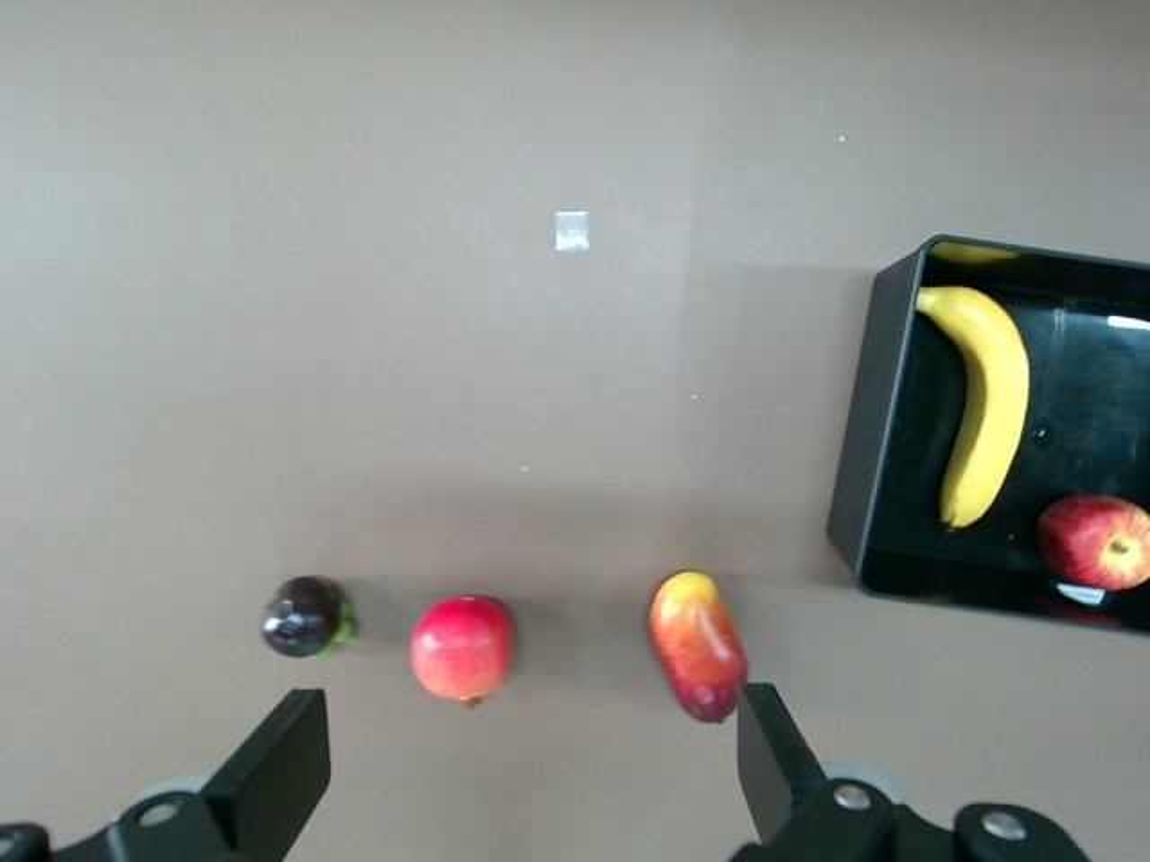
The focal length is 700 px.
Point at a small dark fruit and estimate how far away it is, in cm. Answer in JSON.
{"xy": [308, 616], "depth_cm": 53.3}
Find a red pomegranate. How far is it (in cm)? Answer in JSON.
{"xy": [462, 649], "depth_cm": 51.9}
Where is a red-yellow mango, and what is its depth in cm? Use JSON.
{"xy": [698, 643], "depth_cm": 52.3}
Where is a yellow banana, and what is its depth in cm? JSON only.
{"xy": [981, 404], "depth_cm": 51.7}
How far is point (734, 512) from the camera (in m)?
0.564
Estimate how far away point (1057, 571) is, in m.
0.529
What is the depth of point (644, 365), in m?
0.549
